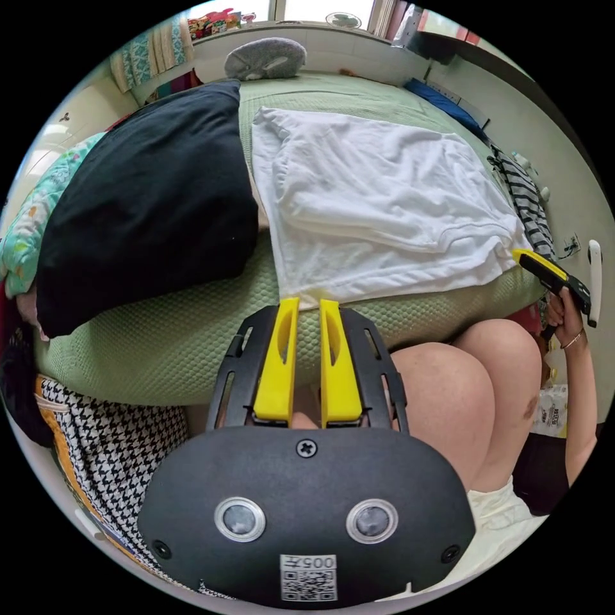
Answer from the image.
**Where in the image can you see the green bed?**
(192, 333)

**Work out whether the white short-sleeved shirt @ (378, 198) or pixel (165, 230) is the more distant one.**
The white short-sleeved shirt @ (378, 198).

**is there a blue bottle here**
No.

**how far away is pixel (434, 266) from the camera in this shot
No need to be exact. Say it as you would aloud.**
One hundred eighty-three millimetres.

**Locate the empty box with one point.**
Not in the image.

**What's the camera depth reading for pixel (296, 267)? No need to be exact. Say it as you would aloud.**
One hundred seventy-one millimetres.

